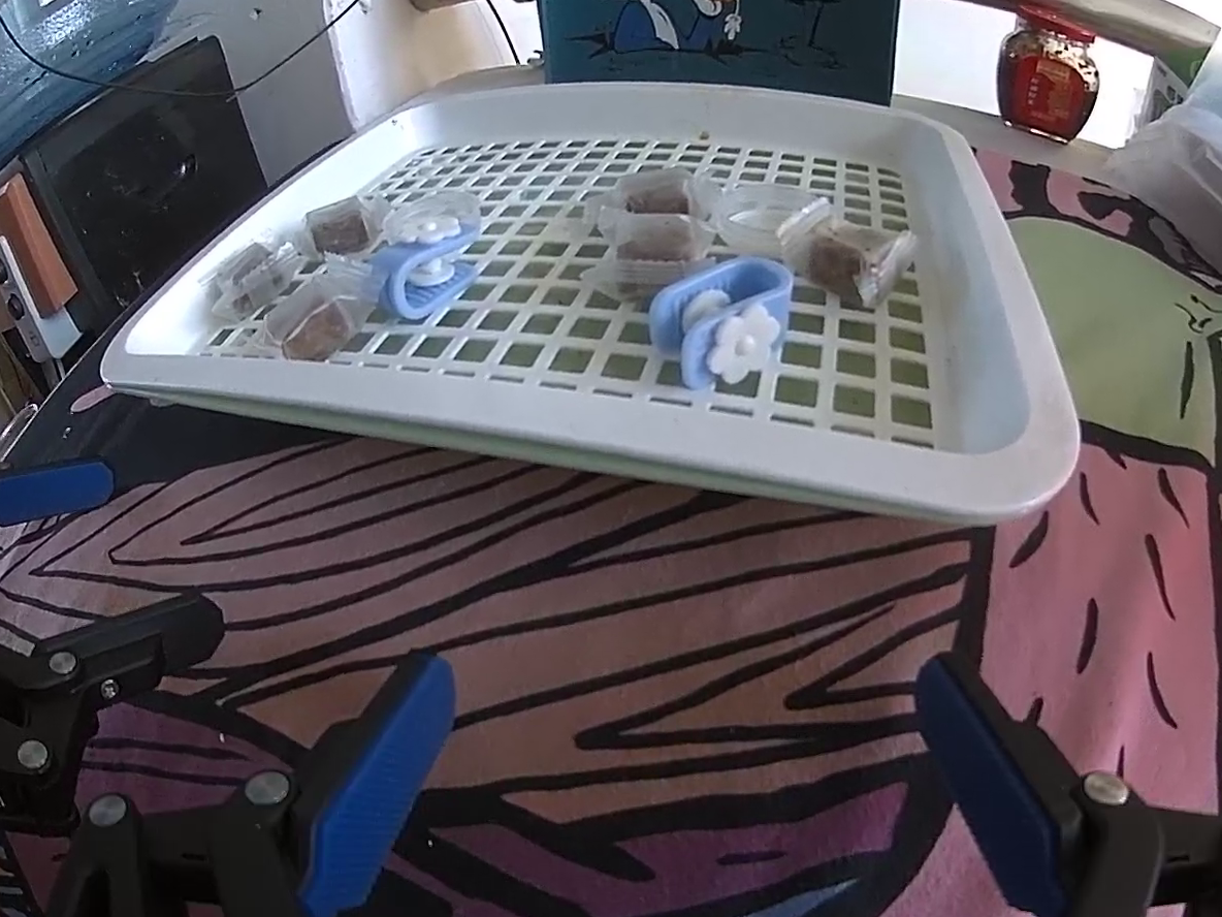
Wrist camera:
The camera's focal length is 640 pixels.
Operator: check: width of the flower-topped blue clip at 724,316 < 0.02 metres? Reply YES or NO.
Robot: NO
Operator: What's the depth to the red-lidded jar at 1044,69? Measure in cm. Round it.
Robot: It's roughly 34 centimetres from the lens.
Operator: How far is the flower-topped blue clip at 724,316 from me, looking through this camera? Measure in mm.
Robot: Depth: 152 millimetres.
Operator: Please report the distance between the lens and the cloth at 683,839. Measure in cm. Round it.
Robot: Roughly 11 centimetres from the viewpoint.
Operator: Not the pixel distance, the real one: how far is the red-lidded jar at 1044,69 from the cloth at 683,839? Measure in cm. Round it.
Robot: Roughly 51 centimetres in a straight line.
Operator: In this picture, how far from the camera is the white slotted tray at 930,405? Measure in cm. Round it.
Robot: I'd say 16 centimetres.
